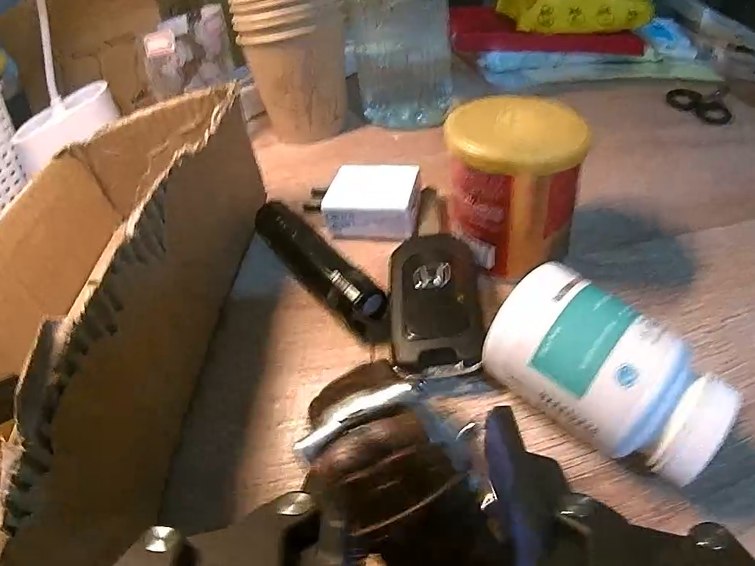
Toward which side of the frame must the black Honda car key be moved to get to the pill bottle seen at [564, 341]? Say left or right. Right.
which way does the black Honda car key need to move to get to the box seen at [98, 285]? left or right? Left.
Does the black Honda car key come in narrower than 0.013 meters? Return a boolean. False
With the wrist camera held in place, toward which side should the yellow lid be moved to centre it horizontally in the image? Left.
To get the yellow lid onto the black Honda car key, is the required image direction down or up? Down.
